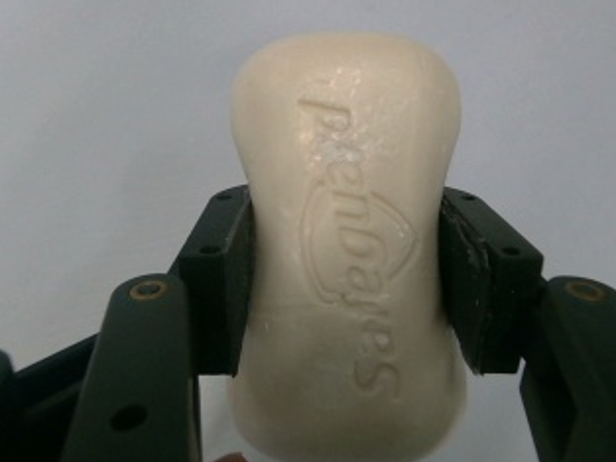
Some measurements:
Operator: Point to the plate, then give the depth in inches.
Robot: The camera can't see the plate from here.
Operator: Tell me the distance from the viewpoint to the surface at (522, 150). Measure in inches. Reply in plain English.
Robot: Close to 6.2 inches.
